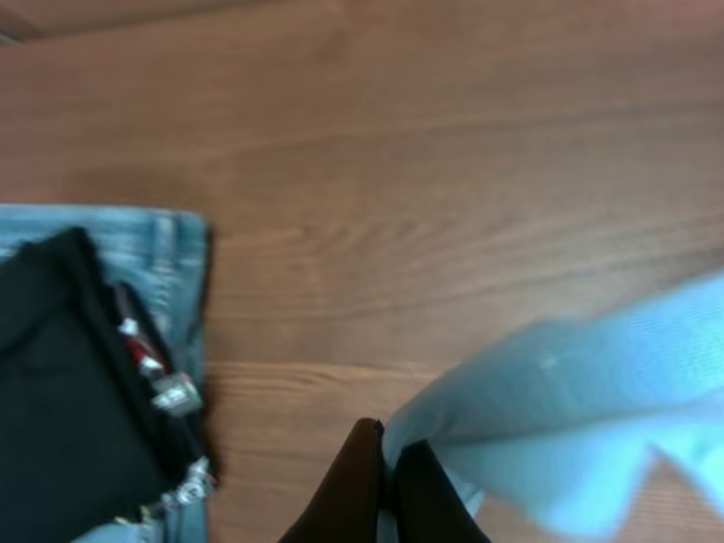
Give the depth of the point at <697, 79> relative to the camera. (in inches) Answer in JSON.
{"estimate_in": 15}
Does the point at <344, 159> lie farther from the camera than the point at <489, 303>? Answer in JSON.
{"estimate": true}
I'd like to know the distance between the point at <697, 79> and the point at <489, 303>. (in inches) Answer in JSON.
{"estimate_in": 10}
Need the farther of the point at <233, 444> and the point at <38, 175> from the camera. Answer in JSON.
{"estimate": "point at <38, 175>"}
how far between the point at <233, 444> and the point at <3, 124>
(in inches) Answer in JSON.
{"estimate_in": 18}
Which is farther out, the point at <3, 124> or the point at <411, 160>? Answer in JSON.
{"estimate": "point at <3, 124>"}
